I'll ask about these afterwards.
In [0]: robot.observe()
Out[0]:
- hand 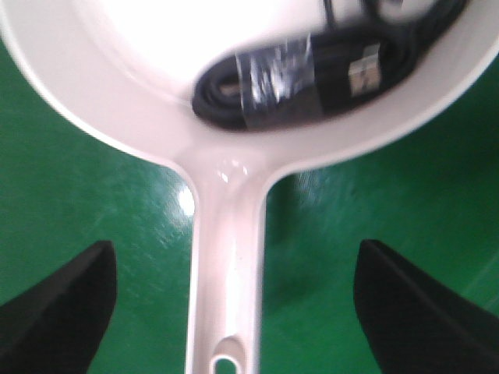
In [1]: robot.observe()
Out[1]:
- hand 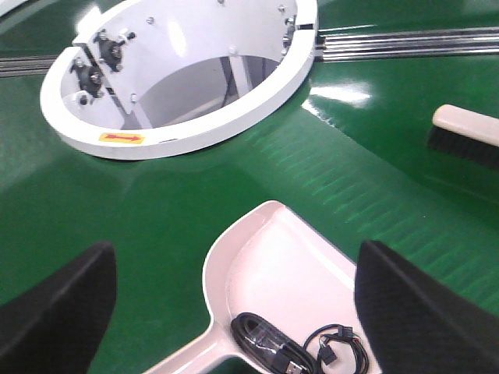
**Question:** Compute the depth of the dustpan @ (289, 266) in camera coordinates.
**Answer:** 17.9 inches.

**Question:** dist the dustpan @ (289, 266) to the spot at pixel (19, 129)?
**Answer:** 24.3 inches.

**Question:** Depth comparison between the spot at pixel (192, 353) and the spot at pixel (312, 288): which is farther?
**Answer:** The spot at pixel (312, 288).

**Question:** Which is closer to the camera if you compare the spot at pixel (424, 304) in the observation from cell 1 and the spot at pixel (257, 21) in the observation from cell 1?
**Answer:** The spot at pixel (424, 304) in the observation from cell 1.

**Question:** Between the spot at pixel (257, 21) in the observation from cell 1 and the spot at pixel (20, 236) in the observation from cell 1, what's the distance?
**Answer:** 28.6 inches.

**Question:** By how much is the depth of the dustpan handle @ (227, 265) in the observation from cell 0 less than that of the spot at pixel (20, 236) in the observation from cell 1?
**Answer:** 16.5 inches.

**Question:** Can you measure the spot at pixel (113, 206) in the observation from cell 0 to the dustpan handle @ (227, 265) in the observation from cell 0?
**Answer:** 4.7 inches.

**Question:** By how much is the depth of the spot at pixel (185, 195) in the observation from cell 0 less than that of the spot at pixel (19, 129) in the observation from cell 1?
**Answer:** 21.1 inches.

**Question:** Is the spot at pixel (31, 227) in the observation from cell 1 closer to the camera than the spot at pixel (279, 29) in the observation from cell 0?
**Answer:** No.

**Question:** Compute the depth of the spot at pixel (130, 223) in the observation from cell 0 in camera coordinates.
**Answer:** 9.8 inches.

